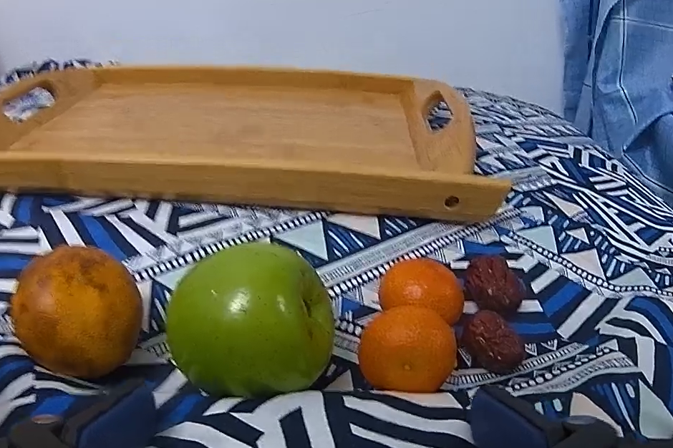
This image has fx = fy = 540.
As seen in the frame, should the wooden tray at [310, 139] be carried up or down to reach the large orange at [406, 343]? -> down
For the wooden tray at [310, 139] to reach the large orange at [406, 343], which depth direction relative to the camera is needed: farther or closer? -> closer
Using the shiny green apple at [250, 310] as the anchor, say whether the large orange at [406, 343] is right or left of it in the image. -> right
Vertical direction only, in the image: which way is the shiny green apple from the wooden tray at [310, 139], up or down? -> down
